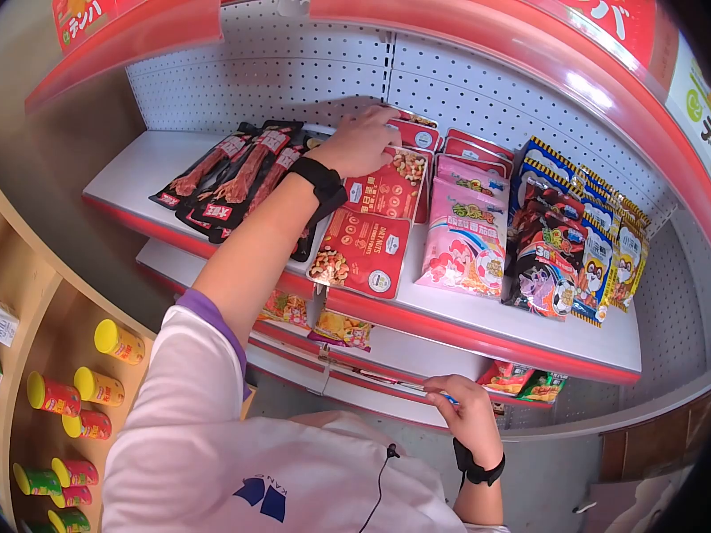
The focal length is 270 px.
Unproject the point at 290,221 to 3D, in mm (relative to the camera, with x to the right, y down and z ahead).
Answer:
(-66, -46, 270)

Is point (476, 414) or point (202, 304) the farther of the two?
point (476, 414)

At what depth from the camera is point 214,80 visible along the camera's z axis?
0.413 meters

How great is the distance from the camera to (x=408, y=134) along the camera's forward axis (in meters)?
0.408

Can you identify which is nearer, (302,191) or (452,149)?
(302,191)

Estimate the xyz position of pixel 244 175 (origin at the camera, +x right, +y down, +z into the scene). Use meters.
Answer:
(-0.163, -0.135, 0.363)

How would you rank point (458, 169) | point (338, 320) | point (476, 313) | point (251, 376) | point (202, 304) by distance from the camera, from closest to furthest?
point (202, 304) < point (476, 313) < point (458, 169) < point (338, 320) < point (251, 376)

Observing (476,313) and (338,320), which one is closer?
(476,313)

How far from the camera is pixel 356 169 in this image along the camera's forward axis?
29.9 cm

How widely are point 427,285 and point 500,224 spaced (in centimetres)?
15.1

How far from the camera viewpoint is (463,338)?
0.335 metres

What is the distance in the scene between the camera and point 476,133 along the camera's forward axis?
1.259ft

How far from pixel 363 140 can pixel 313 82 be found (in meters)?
0.210

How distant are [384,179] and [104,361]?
0.701 metres

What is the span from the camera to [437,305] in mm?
336

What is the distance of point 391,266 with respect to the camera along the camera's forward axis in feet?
1.169

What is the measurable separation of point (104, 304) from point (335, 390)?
1.010 meters

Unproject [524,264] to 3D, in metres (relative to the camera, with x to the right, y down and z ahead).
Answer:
(0.241, -0.001, 0.333)

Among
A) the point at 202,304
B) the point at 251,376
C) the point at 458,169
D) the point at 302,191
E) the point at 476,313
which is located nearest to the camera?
the point at 202,304

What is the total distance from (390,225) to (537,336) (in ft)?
0.897

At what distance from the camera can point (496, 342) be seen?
0.326 meters

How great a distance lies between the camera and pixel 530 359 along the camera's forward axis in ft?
1.082

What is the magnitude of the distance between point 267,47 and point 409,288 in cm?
46.2
